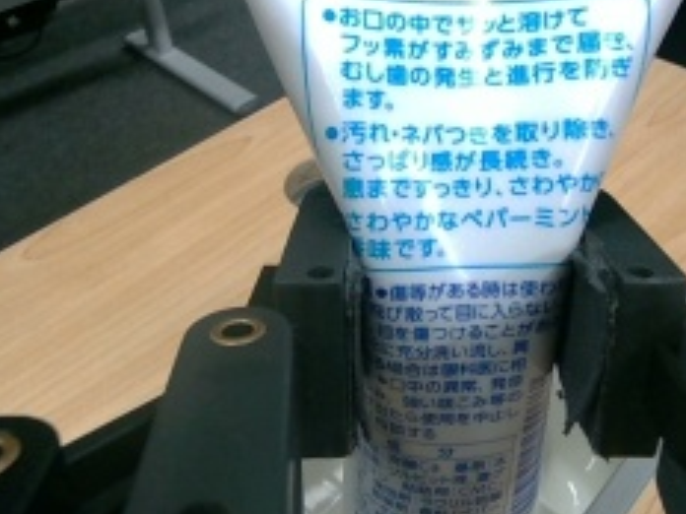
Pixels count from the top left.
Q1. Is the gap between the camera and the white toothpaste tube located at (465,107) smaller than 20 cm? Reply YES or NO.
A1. YES

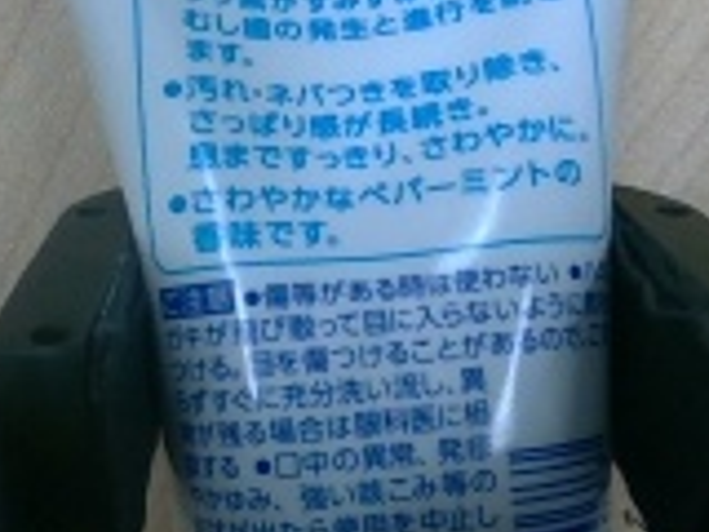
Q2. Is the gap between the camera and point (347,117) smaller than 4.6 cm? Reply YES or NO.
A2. NO

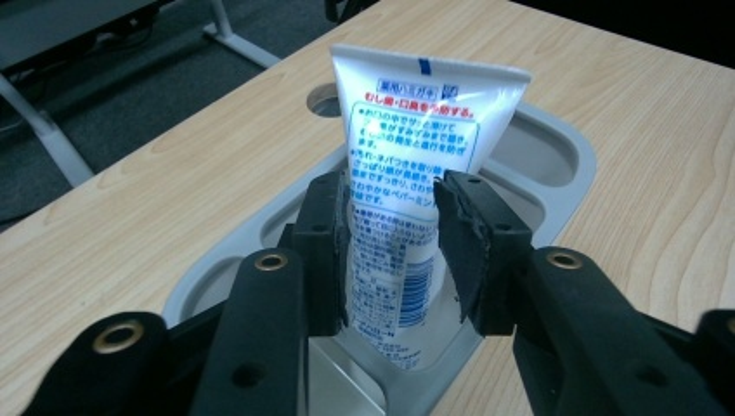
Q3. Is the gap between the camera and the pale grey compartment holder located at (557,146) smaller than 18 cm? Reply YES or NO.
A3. YES

